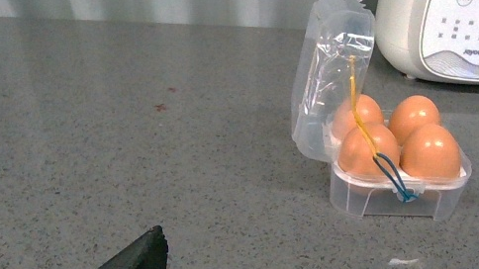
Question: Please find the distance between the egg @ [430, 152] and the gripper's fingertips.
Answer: 7.3 in.

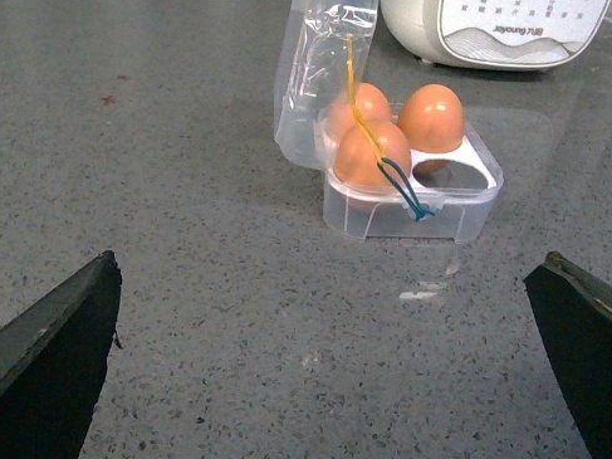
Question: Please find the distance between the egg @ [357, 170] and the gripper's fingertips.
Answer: 6.5 in.

